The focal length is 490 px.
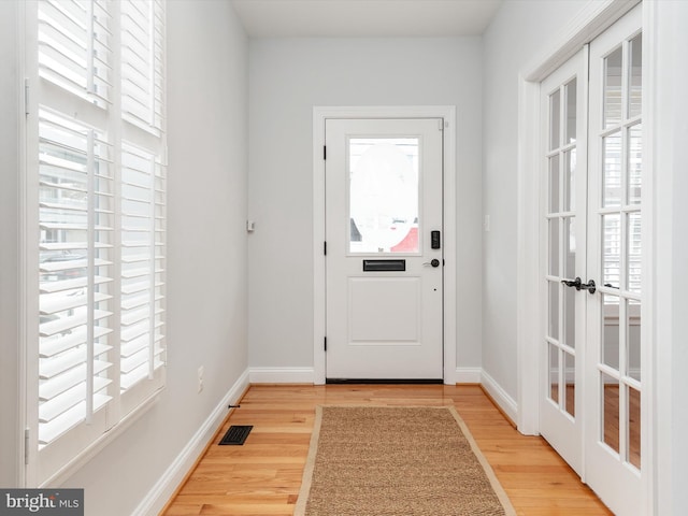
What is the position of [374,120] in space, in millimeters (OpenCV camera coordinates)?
(237, -1062, 3758)

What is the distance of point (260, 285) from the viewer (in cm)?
379

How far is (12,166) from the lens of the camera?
3.55 feet

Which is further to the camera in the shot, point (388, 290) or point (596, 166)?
point (388, 290)

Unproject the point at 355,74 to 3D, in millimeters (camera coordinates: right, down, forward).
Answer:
(87, -1417, 3750)

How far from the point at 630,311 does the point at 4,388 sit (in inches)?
78.4

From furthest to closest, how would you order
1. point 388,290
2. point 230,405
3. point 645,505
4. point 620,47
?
point 388,290 > point 230,405 > point 620,47 > point 645,505

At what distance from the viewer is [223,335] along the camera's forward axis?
9.94ft

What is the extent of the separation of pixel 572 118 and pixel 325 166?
1895 millimetres

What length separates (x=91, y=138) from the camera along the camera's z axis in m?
1.37

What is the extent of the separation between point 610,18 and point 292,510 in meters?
2.34

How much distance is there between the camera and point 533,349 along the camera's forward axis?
2.71 meters

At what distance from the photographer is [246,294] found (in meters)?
3.72

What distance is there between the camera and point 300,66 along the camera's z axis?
375 cm

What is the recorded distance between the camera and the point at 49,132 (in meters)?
1.22

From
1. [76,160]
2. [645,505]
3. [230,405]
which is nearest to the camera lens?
[76,160]

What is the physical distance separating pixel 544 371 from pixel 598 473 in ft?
2.24

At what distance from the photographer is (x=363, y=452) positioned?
253cm

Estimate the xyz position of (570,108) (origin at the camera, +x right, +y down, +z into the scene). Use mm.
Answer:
(1114, -738, 2389)

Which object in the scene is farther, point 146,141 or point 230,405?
point 230,405

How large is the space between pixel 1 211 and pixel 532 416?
2.68m

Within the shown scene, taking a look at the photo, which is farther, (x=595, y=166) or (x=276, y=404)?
(x=276, y=404)

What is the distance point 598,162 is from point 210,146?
1957 millimetres
